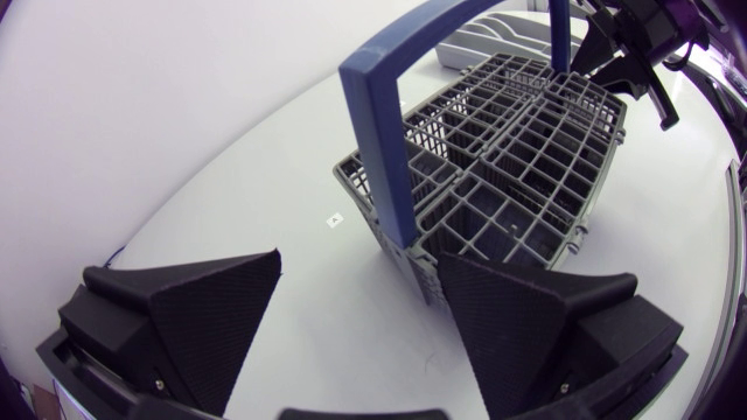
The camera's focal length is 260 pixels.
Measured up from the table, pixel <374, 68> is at 206 mm.
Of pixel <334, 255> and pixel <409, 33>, pixel <409, 33> is higher.
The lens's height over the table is 235 mm.
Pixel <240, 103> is 62 mm above the table.
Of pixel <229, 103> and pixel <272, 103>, pixel <229, 103> is higher.
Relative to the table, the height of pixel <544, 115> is 117 mm.
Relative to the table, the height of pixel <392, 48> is 209 mm.
